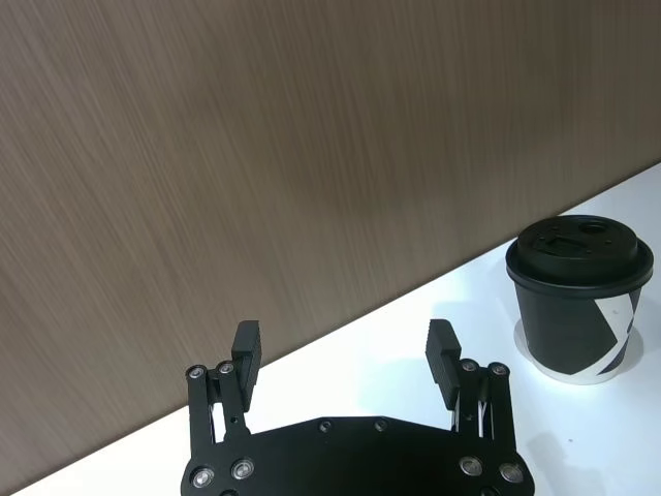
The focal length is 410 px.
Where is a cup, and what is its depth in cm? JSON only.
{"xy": [579, 269], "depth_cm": 25.6}
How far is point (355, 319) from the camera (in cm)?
45.9
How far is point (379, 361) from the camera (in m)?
0.386
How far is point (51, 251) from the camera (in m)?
0.315
